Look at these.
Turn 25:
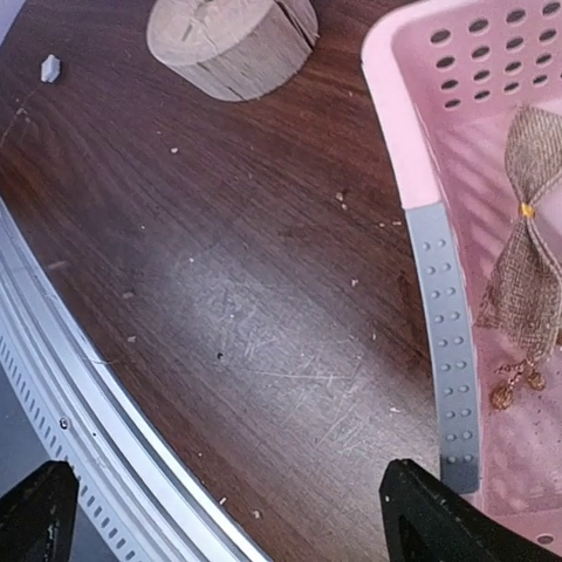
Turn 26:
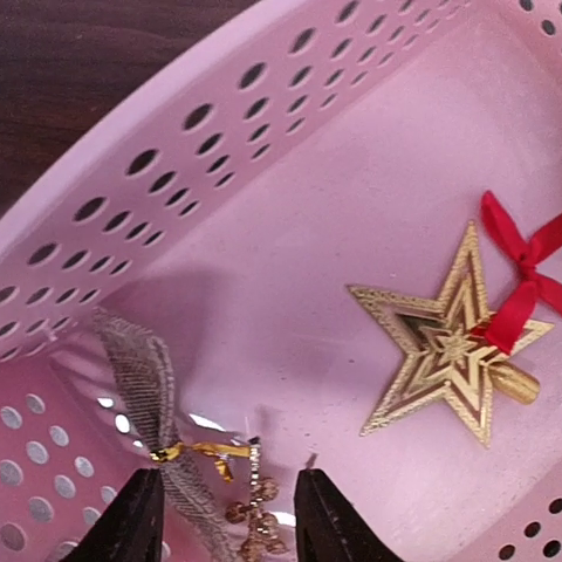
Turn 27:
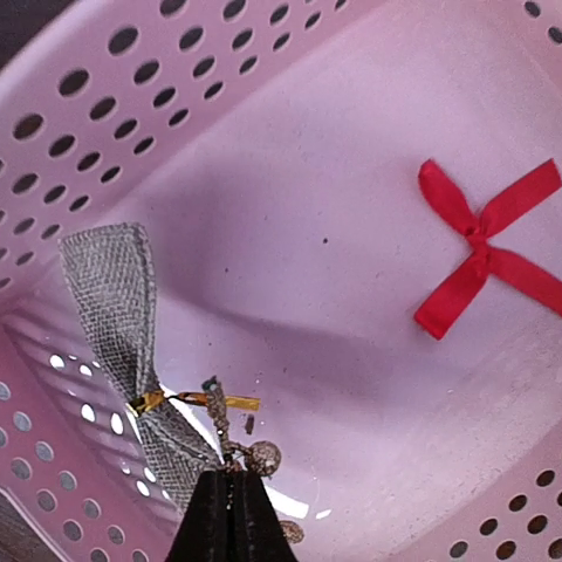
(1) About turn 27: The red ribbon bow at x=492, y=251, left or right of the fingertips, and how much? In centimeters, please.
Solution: 10.1 right
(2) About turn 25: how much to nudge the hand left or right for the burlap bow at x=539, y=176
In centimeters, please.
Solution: 13.7 right
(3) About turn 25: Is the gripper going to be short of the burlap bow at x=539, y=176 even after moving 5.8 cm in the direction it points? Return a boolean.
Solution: True
